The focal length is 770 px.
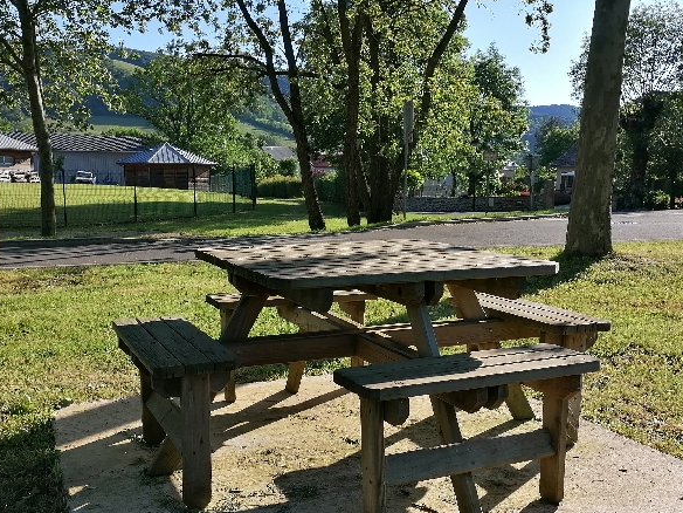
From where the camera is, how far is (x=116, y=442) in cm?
423

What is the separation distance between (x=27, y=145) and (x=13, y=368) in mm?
63982

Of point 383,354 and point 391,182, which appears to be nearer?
point 383,354

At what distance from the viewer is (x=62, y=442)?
13.9ft

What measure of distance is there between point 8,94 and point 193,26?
5.14m

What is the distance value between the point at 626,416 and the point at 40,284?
311 inches

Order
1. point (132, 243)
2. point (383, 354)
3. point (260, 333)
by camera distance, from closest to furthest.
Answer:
point (383, 354) → point (260, 333) → point (132, 243)

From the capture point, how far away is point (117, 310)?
8.01 m

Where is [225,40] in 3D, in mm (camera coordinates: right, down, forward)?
(-3290, -6070, 22139)

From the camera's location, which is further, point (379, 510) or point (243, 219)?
point (243, 219)

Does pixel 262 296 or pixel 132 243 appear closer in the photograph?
pixel 262 296

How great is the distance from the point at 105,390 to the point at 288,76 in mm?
17307

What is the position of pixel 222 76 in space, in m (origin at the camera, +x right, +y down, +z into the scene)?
(-3.47, -5.22, 22.81)

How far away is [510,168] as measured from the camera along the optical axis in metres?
55.4

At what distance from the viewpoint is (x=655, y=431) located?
4460mm

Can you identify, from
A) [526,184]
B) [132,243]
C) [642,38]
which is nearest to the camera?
[132,243]

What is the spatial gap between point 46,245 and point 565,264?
10758 millimetres

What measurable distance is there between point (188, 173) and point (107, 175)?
1121 cm

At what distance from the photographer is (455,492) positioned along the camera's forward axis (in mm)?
3243

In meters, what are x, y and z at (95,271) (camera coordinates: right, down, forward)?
(-3.62, 0.22, 11.32)

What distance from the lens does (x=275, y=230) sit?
19.6 meters

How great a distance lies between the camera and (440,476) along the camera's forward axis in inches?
118

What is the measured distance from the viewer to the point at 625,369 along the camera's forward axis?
5.84 metres
